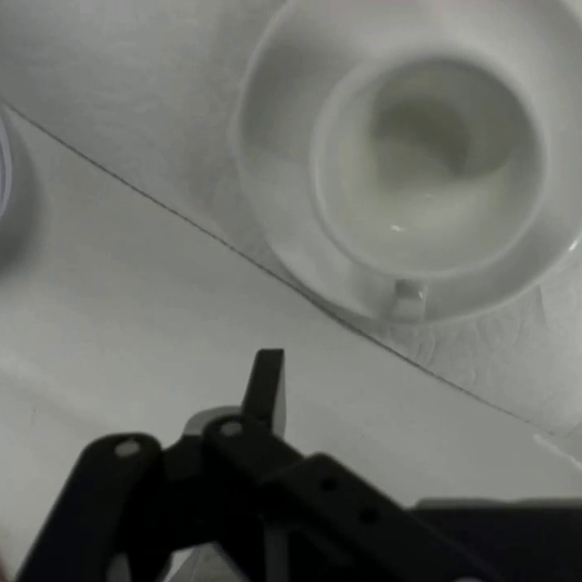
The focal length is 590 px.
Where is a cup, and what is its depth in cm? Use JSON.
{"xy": [428, 152], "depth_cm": 20.2}
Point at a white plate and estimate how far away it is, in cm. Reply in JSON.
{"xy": [331, 35], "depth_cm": 18.7}
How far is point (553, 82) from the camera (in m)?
0.185
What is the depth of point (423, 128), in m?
0.198
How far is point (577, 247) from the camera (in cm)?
21.4
